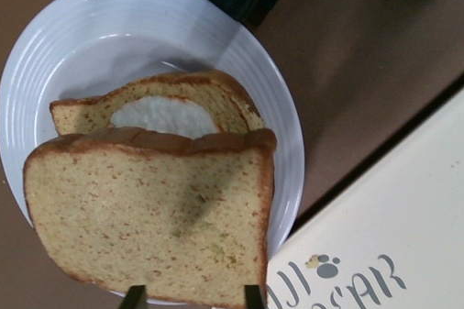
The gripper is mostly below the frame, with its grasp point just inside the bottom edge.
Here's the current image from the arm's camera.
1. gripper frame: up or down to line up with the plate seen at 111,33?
up
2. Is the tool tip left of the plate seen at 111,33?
No.
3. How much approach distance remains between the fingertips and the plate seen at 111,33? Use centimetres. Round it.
7
